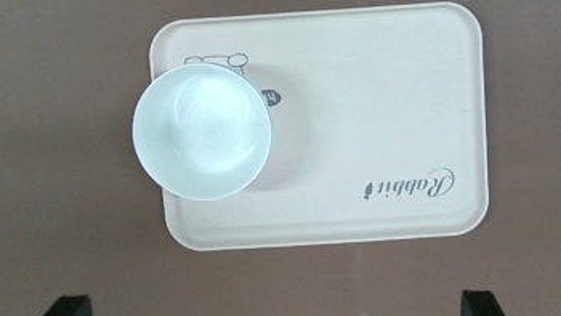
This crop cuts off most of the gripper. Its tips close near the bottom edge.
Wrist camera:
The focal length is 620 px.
Along the gripper's pointing direction, how far is the fingertip plane from the white bowl at x=202, y=122? Along the gripper's pointing direction, the white bowl at x=202, y=122 lies ahead of the fingertips by 16.0 inches.
Which way is the white bowl at x=202, y=122 from the gripper, left or right? For alignment with the white bowl at x=202, y=122, the direction of travel is left.
